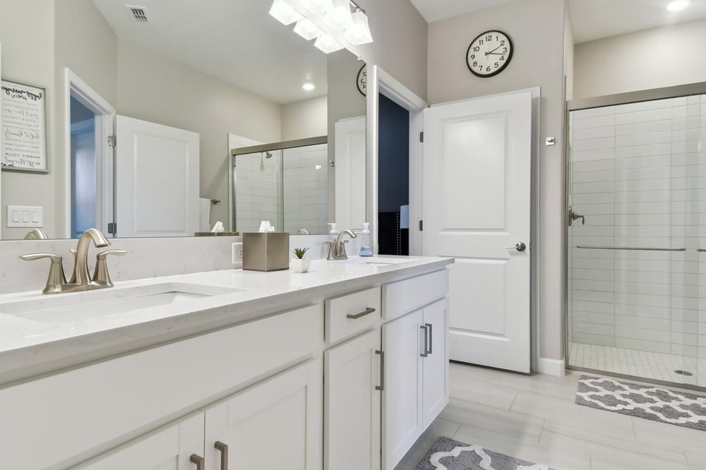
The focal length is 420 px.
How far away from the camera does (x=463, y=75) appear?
3.23 meters

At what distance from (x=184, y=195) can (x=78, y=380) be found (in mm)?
874

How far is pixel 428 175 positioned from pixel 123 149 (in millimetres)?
2378

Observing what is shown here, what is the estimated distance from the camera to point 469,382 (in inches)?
110

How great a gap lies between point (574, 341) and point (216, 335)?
9.89 feet

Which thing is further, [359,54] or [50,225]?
[359,54]

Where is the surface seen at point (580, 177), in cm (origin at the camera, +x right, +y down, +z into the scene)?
(169, -43, 307)

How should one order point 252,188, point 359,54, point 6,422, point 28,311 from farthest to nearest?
point 359,54 > point 252,188 > point 28,311 > point 6,422

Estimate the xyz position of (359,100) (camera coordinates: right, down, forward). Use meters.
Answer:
(0.04, -0.79, 2.43)

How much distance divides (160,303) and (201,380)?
0.45 metres

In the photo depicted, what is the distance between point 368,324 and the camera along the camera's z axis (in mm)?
1404

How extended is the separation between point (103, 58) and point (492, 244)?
2556 millimetres

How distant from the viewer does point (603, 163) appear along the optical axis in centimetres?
307

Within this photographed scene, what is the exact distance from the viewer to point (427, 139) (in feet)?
10.6

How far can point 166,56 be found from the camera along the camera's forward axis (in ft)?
4.38

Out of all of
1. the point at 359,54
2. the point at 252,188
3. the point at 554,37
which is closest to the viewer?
the point at 252,188

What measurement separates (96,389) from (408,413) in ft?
4.28

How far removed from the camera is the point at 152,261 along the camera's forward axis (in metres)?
1.29

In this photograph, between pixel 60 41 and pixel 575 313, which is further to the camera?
pixel 575 313

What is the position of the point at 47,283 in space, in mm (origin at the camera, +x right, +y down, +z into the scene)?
(-738, 115, 1024)

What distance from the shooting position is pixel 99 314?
1.02 meters

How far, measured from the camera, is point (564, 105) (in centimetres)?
293

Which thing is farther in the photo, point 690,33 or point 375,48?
point 690,33
